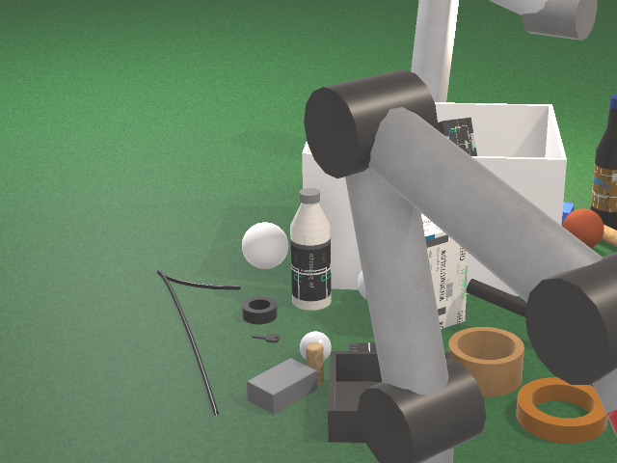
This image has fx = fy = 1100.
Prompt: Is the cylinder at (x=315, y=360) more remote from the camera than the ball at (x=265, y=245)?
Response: Nope

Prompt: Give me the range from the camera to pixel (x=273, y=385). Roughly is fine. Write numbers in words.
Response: One hundred thirty-nine centimetres

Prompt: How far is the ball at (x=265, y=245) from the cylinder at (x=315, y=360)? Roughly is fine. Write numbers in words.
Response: Thirty-four centimetres

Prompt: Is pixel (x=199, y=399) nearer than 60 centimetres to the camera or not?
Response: Nope

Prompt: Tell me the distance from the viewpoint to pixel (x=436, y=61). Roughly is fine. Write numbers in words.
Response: One hundred ninety-six centimetres

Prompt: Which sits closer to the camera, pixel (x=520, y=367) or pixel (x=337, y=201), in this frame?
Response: Pixel (x=520, y=367)

